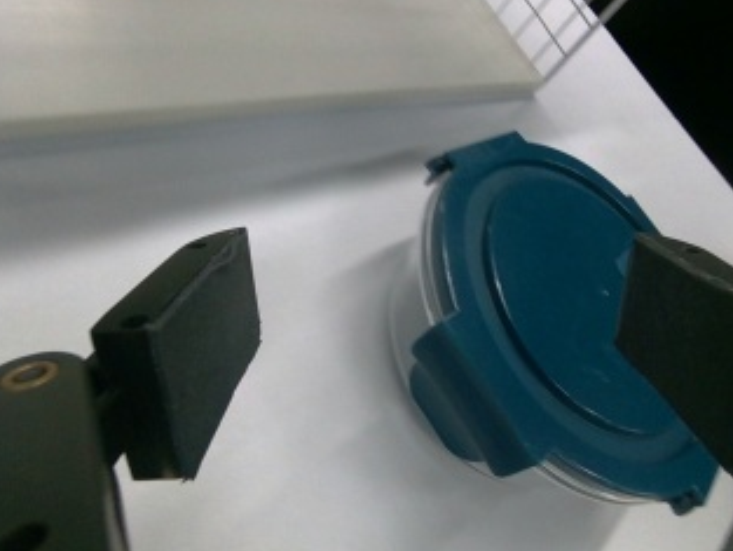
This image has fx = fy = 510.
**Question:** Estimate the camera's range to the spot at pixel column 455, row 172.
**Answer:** 187 millimetres

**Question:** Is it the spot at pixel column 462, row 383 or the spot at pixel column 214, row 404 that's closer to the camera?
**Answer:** The spot at pixel column 214, row 404

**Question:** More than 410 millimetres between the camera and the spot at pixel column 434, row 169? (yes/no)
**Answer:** No

